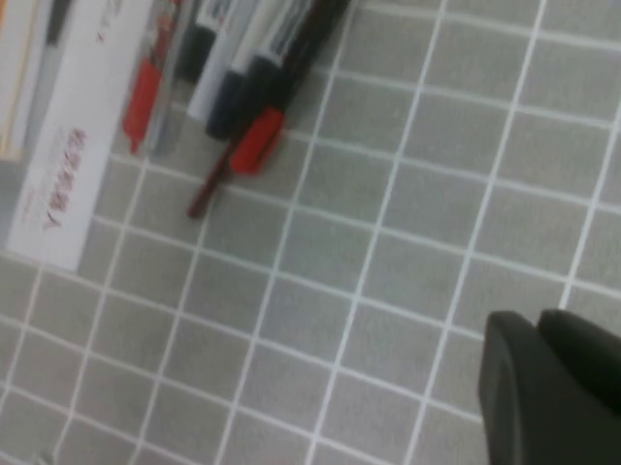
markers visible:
yes
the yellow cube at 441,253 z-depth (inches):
yellow cube not visible
